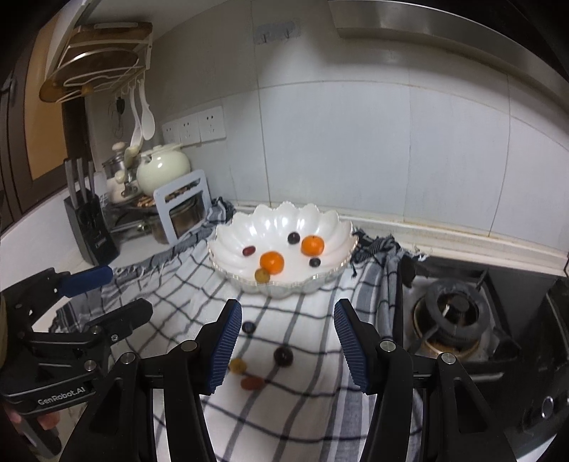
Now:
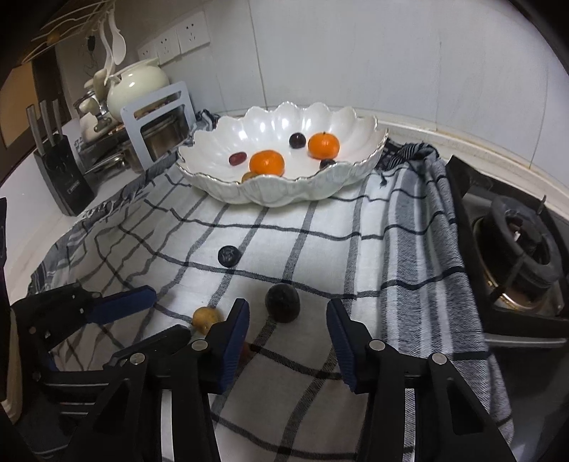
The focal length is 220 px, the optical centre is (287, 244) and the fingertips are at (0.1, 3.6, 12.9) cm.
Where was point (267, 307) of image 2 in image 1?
[274, 358]
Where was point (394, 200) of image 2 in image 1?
[358, 291]
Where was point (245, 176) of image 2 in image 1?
[258, 273]
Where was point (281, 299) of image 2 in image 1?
[282, 354]
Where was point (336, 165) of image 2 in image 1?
[319, 270]
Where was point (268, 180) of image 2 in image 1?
[276, 286]
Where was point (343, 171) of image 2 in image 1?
[323, 276]
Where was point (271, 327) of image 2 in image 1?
[276, 369]
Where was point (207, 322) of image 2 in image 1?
[239, 366]
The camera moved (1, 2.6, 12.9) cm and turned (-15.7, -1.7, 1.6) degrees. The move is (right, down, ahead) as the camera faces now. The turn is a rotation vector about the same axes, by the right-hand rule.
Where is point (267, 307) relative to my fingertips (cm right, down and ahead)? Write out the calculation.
Same point in image 1: (274, 358)
Lens distortion: large, but it mostly cancels out here
Without the rotation = (274, 358) rotated by (15.7, 1.7, -1.6) degrees = (284, 290)
Shift in x = 284 − 267 = 17 px
Pixels from centre = 284 − 287 = -3 px
Depth = (focal length × move right − pixels from centre × move ahead) ÷ shift = (220 × 1 − (-3) × 12.9) ÷ 17 = (220 − (-38.7)) ÷ 17 = 258.7 ÷ 17 = 15.2 cm
Right of the camera = (x − centre x) × depth ÷ focal length = (267 − 287) × 15.2 ÷ 220 = -1.4 cm
Down from the camera = (y − centre y) × depth ÷ focal length = (307 − 244) × 15.2 ÷ 220 = 4.4 cm
Offset = (right, down, depth) − fingertips = (-1.4, 4.4, 15.2) − (0.1, 3.6, 12.9) = (-1.5, 0.8, 2.3) cm
Between the fingers? no
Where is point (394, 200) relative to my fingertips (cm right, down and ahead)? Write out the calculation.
Same point in image 1: (358, 291)
Lens distortion: too large to triangulate
Depth ≈ 21.6 cm
Right of the camera ≈ 11.7 cm
Down from the camera ≈ -4.7 cm
Offset = (right, down, depth) − fingertips = (11.7, -4.7, 21.6) − (0.1, 3.6, 12.9) = (11.6, -8.3, 8.7) cm
Between the fingers? no
